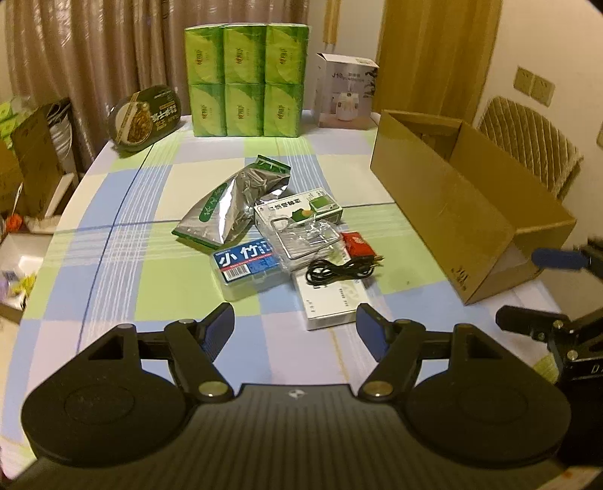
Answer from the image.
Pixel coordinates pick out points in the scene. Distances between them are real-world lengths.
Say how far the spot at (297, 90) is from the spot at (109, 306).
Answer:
0.516m
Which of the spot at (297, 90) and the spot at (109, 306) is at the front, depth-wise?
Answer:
the spot at (109, 306)
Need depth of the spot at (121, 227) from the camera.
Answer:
0.368m
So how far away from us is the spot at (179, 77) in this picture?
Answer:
1.172m
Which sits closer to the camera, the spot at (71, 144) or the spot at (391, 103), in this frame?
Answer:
the spot at (391, 103)
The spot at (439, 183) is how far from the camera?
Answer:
0.335m
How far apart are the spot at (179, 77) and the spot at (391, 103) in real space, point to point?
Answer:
1.054m
